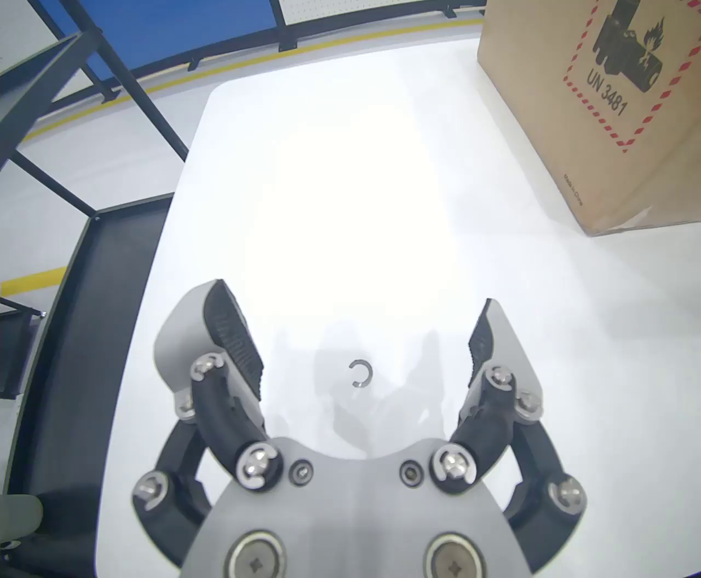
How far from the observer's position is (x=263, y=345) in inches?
8.08

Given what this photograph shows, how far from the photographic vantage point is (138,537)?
6.07 inches

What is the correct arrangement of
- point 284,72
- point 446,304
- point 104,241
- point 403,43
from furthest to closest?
point 403,43 → point 104,241 → point 284,72 → point 446,304

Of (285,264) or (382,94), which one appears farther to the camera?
(382,94)

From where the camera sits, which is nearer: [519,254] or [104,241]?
[519,254]

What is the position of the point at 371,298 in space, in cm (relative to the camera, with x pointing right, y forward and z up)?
(1.1, 21.2, -0.7)

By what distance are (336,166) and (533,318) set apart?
0.773ft

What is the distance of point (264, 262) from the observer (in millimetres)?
240

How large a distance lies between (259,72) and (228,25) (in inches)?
17.61

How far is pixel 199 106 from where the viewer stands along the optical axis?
1.617 meters

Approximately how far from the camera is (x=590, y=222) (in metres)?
0.202

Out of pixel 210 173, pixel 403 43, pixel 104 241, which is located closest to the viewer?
pixel 210 173

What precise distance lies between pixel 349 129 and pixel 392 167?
0.278 ft

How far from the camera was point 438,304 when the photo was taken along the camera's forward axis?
7.98 inches

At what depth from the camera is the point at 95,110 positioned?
5.898 ft

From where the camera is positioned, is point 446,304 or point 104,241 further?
point 104,241

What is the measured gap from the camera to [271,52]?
1826 mm

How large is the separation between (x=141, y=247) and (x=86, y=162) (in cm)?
160.7

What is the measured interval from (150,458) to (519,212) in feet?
1.158

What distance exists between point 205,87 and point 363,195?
222.5cm

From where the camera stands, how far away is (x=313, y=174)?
28.1 cm

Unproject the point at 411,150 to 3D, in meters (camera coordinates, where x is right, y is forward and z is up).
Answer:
(0.058, 0.279, 0.150)

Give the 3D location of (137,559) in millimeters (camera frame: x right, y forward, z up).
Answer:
(-144, 150, -176)
